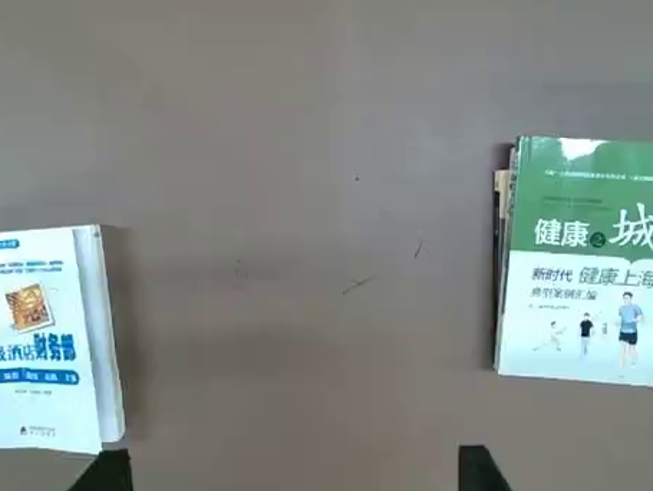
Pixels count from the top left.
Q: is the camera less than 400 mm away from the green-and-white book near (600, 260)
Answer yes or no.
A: no
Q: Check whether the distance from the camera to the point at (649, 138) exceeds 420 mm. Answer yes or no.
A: yes
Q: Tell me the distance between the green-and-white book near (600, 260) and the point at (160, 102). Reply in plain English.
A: Going straight from the green-and-white book near (600, 260) to the point at (160, 102) covers 480 mm.
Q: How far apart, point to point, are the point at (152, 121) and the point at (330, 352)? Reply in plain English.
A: The straight-line distance between the point at (152, 121) and the point at (330, 352) is 314 mm.
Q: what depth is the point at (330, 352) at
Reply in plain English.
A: The point at (330, 352) appears at a camera distance of 607 mm.
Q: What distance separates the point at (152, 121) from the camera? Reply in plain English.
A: The image puts the point at (152, 121) at a depth of 597 mm.
